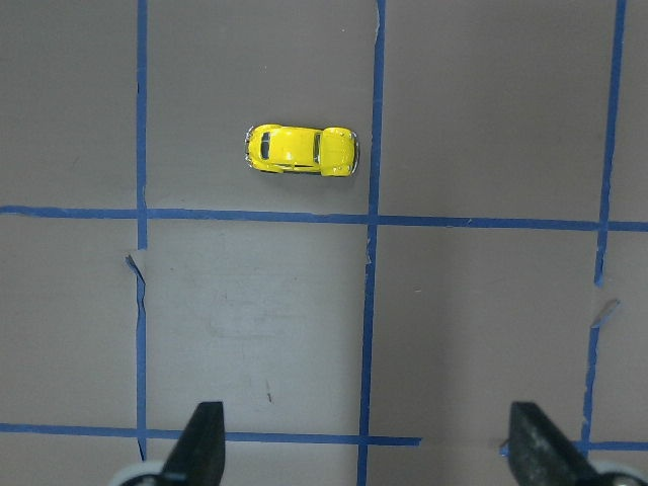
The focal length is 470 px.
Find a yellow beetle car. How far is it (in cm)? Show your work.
Location: (277, 149)
Edges: (245, 147), (359, 153)
Span in the image = √((359 - 245)² + (153 - 147)²) = 114 px
Physical span ≈ 11.4 cm
Depth = focal length × physical span / span in the image = 470 × 11.4 / 114 = 47.0 cm
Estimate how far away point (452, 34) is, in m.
0.473
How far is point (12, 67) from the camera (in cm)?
47.5
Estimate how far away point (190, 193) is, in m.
0.487
